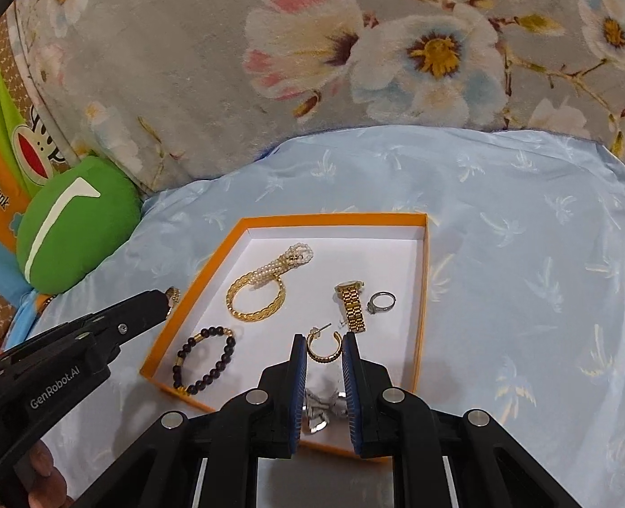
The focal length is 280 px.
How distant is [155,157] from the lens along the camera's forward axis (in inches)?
18.38

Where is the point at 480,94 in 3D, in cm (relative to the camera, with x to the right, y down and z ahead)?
(22.7, -22.8, 28.8)

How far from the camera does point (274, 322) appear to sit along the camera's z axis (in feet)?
0.762

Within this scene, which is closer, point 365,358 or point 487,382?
point 487,382

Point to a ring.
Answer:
(382, 302)

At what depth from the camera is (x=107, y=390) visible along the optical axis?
0.690 ft

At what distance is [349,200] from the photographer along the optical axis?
312mm

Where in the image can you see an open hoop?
[323,349]

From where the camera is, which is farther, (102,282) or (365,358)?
(102,282)

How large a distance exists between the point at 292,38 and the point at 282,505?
0.465m

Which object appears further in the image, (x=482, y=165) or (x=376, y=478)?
(x=482, y=165)

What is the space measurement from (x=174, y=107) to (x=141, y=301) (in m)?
0.394

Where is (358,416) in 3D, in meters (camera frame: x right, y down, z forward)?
(0.013, 0.046, 0.068)

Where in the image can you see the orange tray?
[420,332]

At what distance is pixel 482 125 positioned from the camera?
327 mm

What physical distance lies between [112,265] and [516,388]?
22.37 inches

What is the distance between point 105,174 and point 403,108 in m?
0.601

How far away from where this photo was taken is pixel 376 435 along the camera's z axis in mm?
61

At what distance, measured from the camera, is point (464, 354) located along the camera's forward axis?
163mm

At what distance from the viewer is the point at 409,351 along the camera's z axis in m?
0.179
